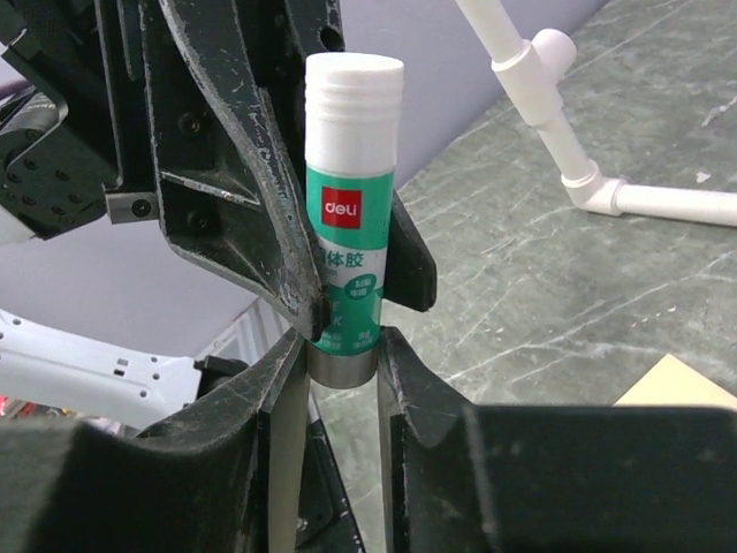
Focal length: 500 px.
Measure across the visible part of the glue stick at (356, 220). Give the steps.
Actual size: about 1.7 cm
Edge pixels: (309, 218), (388, 222)
Size in pixels = sqrt((388 - 309)^2 + (222 - 218)^2) = 79 px
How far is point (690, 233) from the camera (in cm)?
41.4
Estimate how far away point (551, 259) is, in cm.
48.7
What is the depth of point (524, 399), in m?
0.421
